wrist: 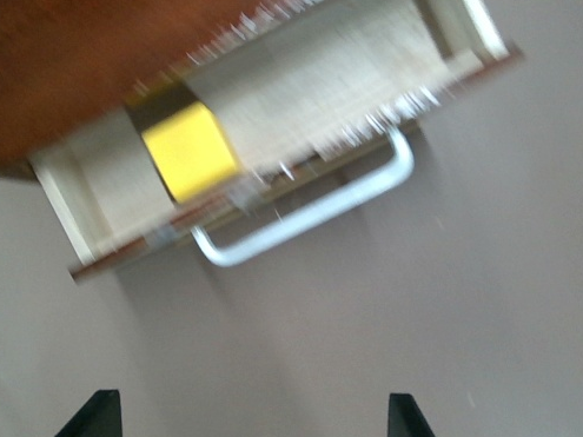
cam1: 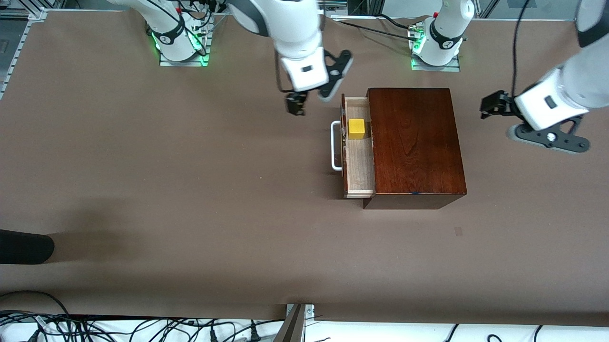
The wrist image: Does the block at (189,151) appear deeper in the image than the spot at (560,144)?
No
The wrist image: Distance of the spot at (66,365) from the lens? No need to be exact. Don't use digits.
Four hundred ninety-four millimetres
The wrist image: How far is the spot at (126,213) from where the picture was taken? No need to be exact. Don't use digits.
Three hundred sixty-eight millimetres
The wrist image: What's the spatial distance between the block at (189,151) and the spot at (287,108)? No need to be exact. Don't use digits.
Ninety millimetres
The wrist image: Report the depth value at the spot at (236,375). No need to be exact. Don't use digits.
Four hundred eighty-four millimetres
